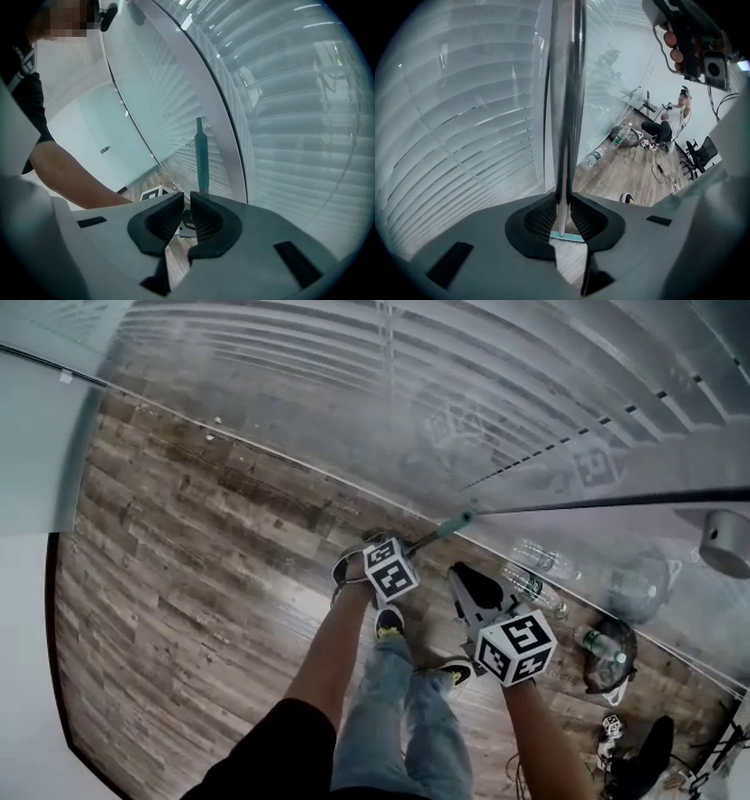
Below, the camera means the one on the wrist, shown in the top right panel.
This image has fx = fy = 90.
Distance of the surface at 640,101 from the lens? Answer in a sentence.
From where the picture was taken, the surface at 640,101 is about 202.2 centimeters away.
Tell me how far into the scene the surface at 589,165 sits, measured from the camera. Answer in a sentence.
The depth of the surface at 589,165 is 68.1 centimeters.
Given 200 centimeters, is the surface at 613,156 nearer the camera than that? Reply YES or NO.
YES
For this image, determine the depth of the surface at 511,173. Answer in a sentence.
In camera coordinates, the surface at 511,173 has a depth of 27.8 centimeters.
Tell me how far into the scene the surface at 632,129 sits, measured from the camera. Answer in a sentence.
In this image, the depth of the surface at 632,129 is roughly 89.8 centimeters.
